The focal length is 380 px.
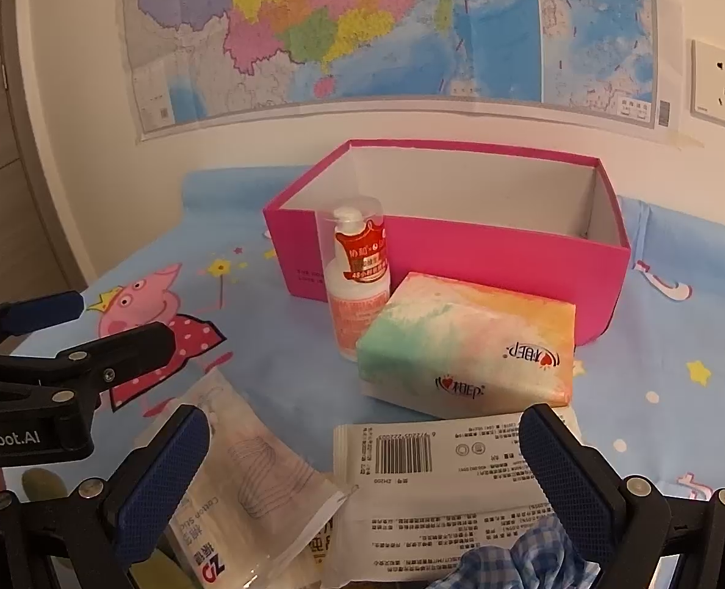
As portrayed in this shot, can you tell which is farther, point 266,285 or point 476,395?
point 266,285

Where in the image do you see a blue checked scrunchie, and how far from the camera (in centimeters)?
(497, 585), 9.3 centimeters

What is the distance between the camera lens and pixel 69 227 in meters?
1.11

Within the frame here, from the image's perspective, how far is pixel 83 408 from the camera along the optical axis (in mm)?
78

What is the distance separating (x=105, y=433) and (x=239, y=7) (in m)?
0.57

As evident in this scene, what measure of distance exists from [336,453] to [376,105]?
0.41 meters

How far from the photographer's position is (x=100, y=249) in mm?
1118

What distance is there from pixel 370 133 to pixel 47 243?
1.32 meters

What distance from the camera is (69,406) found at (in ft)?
0.23

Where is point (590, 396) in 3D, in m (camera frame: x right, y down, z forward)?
(0.158, 0.070, 0.219)

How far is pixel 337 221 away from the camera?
8.60 inches

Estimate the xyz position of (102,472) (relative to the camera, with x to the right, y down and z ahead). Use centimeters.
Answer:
(-18.9, 12.8, 20.3)

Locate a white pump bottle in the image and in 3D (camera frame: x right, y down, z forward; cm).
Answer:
[360,273], at (-0.1, -1.3, 23.4)

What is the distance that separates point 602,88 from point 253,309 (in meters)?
0.43

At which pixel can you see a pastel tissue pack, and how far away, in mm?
[467,346], 202 mm

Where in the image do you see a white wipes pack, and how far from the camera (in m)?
(442,475), 0.147 m

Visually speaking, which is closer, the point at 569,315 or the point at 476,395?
the point at 476,395

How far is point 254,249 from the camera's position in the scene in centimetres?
44.9

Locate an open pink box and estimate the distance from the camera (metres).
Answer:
(454, 237), 0.246 metres

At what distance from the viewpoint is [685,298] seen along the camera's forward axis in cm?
28.0

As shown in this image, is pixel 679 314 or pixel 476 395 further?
pixel 679 314

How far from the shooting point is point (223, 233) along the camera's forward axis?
50.5 centimetres
